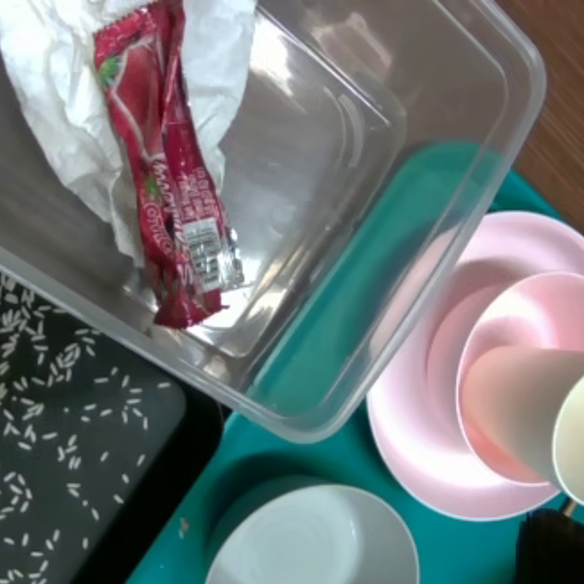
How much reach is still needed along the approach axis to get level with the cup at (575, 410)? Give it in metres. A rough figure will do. 0.16
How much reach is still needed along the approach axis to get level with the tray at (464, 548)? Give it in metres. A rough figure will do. 0.21
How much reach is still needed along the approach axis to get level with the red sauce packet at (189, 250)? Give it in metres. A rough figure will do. 0.19
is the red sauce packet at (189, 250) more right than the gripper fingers No
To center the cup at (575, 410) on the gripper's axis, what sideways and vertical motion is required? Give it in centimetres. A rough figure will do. 16 to the right; 8 down
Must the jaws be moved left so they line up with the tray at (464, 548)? No
